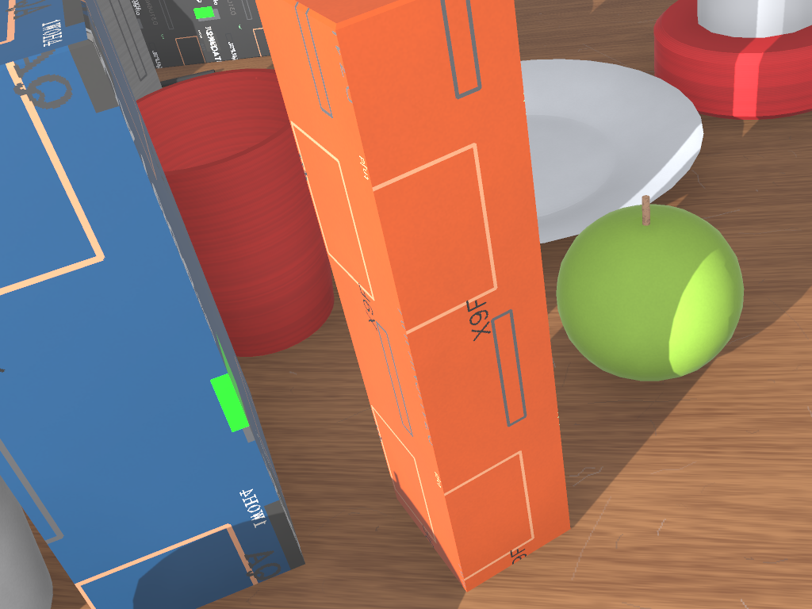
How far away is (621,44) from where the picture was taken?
54.3cm

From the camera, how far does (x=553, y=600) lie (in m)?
0.257

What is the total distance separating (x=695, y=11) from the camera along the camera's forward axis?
1.558 feet

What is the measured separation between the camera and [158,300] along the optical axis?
0.214 m

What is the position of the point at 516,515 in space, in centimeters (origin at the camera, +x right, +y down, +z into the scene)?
(3.2, 6.0, 25.7)

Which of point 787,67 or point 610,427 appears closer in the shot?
point 610,427

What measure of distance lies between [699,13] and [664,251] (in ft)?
0.748

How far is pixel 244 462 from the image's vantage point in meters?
0.250

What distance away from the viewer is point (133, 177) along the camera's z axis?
0.641 feet

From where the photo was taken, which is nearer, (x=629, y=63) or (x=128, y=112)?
(x=128, y=112)

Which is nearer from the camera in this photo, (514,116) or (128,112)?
(514,116)

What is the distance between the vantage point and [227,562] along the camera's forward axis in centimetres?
26.9

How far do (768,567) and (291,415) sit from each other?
0.561ft

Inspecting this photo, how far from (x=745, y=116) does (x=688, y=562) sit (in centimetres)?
26.3

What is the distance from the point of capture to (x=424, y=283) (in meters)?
0.198

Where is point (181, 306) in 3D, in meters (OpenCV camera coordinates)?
(-0.054, 0.000, 0.217)

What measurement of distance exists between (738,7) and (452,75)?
313 mm
